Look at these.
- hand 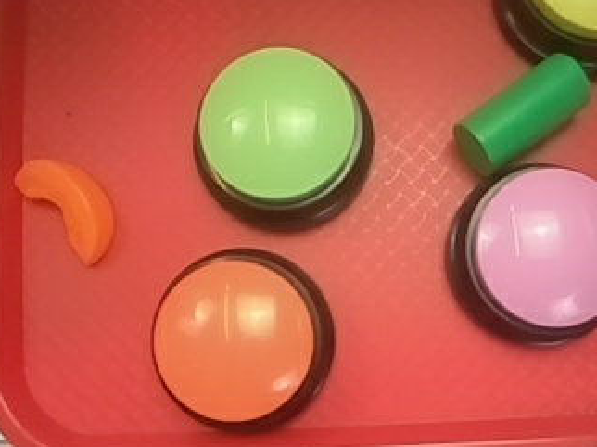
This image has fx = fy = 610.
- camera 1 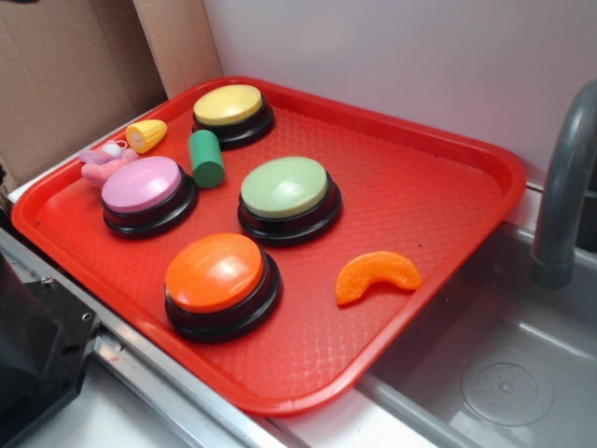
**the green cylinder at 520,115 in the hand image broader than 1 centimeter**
Yes.

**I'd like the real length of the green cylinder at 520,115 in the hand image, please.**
7 centimeters.

